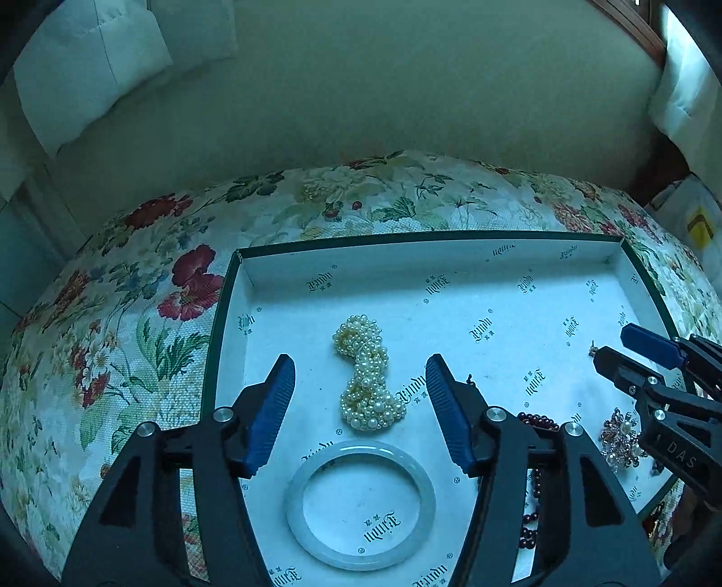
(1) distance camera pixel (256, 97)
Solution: 264 mm.
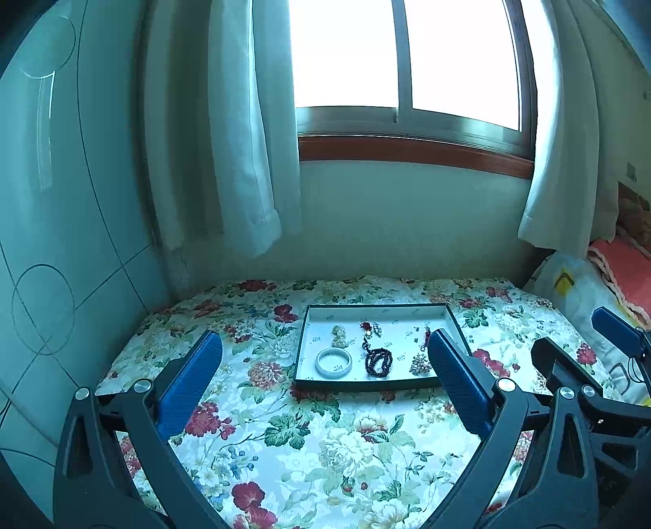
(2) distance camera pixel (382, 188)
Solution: 684 mm.
